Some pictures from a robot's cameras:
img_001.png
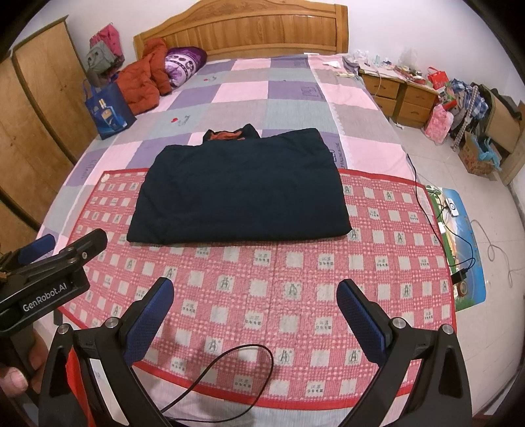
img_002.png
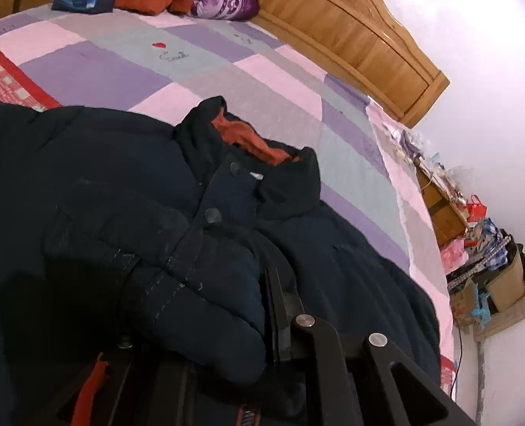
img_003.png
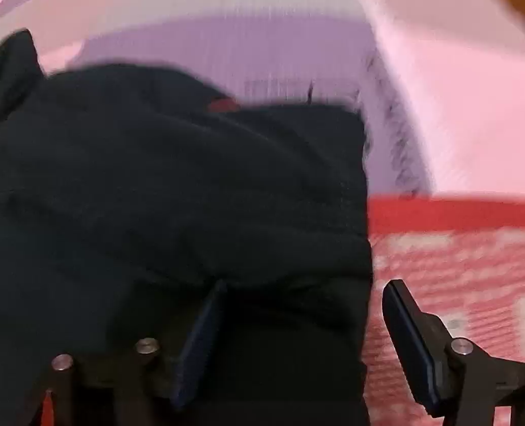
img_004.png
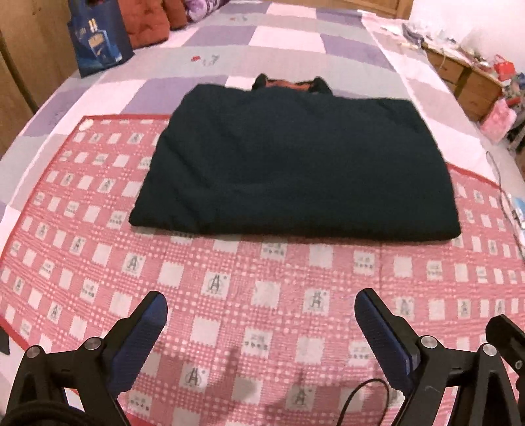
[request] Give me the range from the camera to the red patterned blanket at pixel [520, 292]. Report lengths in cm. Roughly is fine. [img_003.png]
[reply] 13
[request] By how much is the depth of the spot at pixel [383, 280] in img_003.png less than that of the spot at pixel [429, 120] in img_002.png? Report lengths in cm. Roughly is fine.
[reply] 113
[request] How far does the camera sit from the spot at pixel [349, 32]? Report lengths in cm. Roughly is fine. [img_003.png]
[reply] 24
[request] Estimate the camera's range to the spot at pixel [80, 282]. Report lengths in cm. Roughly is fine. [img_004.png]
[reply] 27
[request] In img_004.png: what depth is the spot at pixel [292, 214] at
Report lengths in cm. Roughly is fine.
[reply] 31
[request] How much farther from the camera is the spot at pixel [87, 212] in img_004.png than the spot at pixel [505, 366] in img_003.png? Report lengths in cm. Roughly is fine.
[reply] 27
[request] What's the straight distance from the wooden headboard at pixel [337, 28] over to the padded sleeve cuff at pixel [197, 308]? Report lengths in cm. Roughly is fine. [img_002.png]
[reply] 161
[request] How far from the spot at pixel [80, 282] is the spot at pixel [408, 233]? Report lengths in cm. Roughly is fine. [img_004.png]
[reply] 58
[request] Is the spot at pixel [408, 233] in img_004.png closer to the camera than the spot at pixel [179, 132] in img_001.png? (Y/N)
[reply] Y
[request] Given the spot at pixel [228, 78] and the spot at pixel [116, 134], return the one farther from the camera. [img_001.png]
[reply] spot at pixel [228, 78]
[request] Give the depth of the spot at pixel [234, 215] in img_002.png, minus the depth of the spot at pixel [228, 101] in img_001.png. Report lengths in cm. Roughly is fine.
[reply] -74
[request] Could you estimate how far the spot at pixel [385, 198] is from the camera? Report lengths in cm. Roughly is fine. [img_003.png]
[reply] 17
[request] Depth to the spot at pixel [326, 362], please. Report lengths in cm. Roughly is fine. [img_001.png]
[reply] 34
